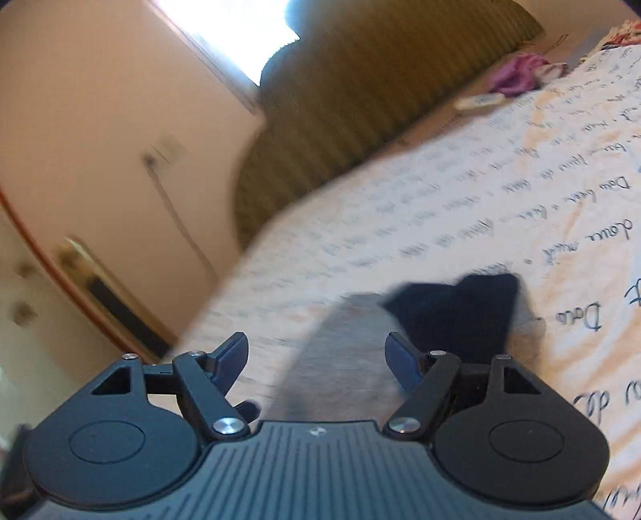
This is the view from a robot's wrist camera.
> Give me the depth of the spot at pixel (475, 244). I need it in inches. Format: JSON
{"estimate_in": 10.6}
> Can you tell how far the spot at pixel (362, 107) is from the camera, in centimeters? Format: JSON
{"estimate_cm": 98.8}
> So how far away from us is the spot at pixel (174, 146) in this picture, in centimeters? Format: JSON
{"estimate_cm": 94.9}
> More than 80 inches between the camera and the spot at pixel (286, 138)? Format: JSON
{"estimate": false}
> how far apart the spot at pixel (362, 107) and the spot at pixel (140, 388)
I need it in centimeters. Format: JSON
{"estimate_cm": 113.7}
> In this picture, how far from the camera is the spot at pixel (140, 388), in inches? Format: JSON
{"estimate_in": 2.5}
